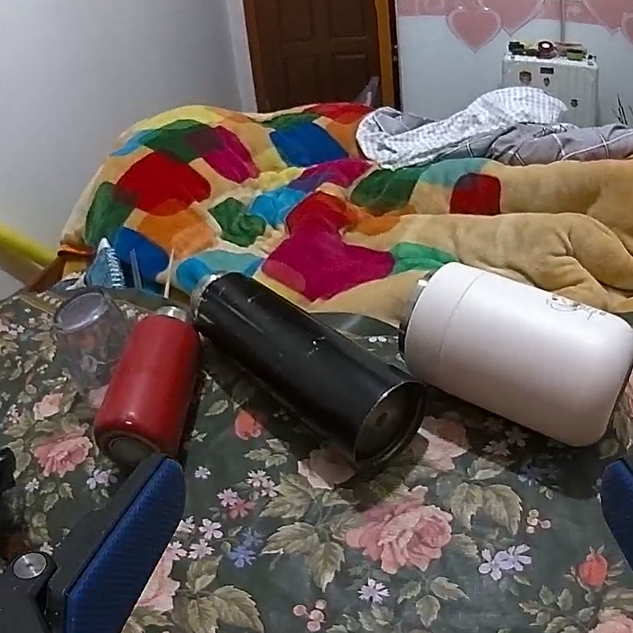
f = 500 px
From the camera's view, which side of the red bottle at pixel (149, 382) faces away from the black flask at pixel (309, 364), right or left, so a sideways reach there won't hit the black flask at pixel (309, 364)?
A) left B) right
A) left
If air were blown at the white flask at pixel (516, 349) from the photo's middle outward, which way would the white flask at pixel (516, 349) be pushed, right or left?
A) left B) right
B) right
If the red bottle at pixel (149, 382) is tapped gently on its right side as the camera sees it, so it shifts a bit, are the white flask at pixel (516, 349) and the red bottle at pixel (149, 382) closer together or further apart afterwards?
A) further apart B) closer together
A) further apart
